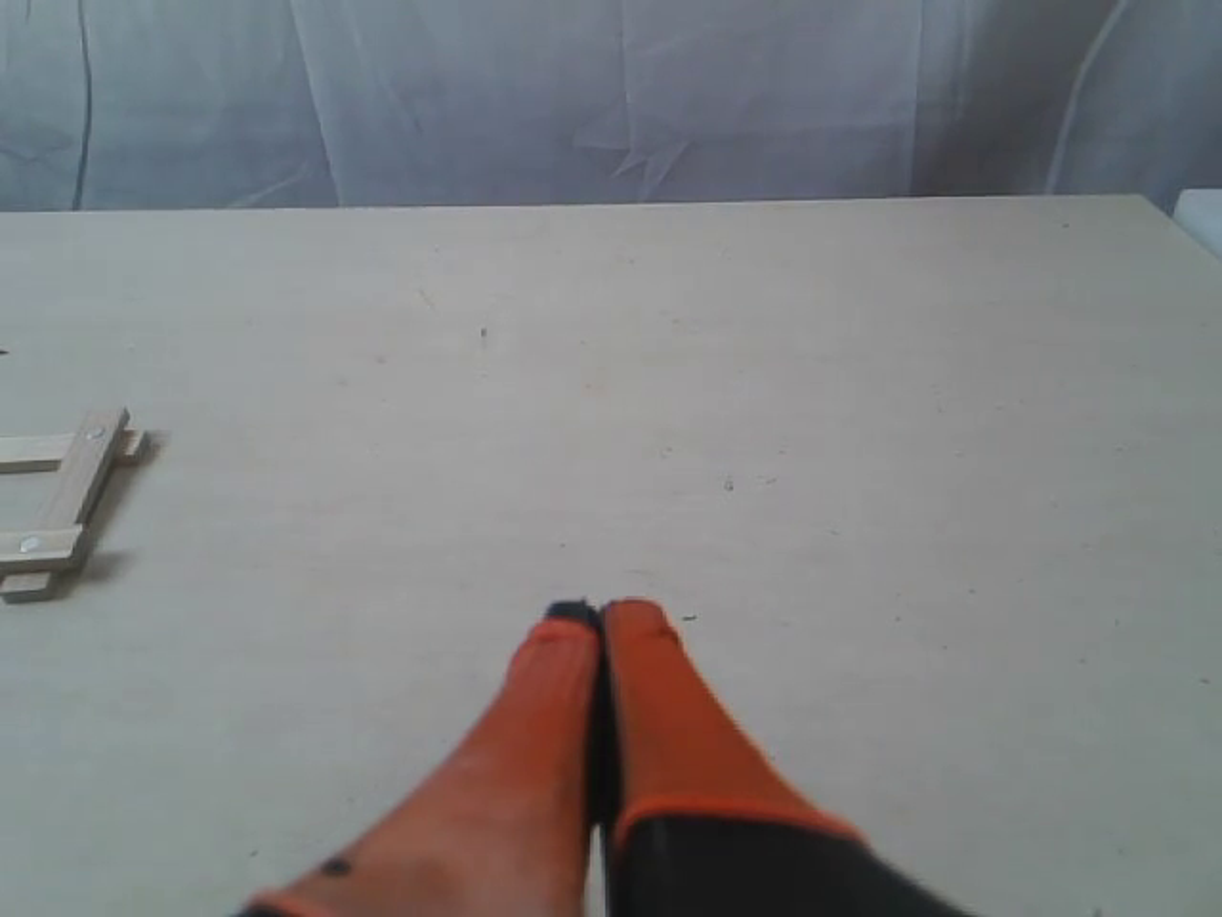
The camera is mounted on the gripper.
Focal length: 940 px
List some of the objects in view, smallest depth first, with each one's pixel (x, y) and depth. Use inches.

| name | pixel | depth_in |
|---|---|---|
| wooden frame | [31, 558] | 14.6 |
| gray fabric curtain | [128, 104] | 30.3 |

